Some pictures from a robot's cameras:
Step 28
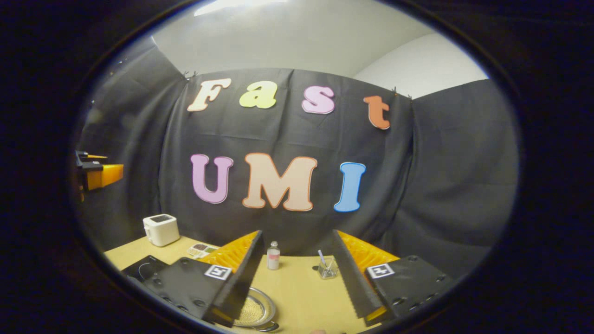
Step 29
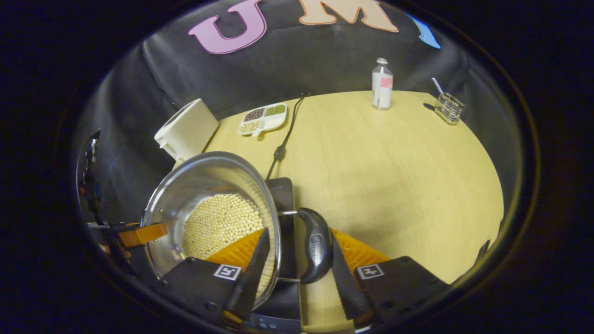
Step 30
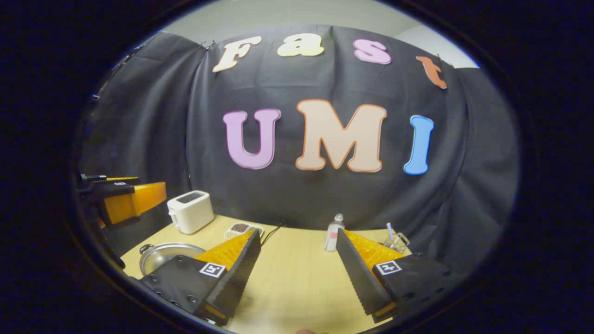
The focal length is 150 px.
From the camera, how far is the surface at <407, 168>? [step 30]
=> From where the picture was taken, the surface at <407, 168> is about 555 millimetres away.
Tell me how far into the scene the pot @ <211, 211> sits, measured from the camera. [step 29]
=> Looking through the camera, the pot @ <211, 211> is about 223 millimetres away.
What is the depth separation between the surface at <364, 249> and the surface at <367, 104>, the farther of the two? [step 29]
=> From the viewpoint, the surface at <367, 104> is farther than the surface at <364, 249> by approximately 331 millimetres.
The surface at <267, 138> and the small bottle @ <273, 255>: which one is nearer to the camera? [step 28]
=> In the depth comparison of the surface at <267, 138> and the small bottle @ <273, 255>, the closer one is the small bottle @ <273, 255>.
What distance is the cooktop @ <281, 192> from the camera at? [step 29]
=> By my estimate, the cooktop @ <281, 192> is 231 millimetres from the camera.
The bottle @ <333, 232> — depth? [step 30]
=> The photo places the bottle @ <333, 232> at a depth of 503 millimetres.
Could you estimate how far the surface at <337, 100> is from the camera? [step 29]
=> Measured from the camera, the surface at <337, 100> is 473 millimetres away.
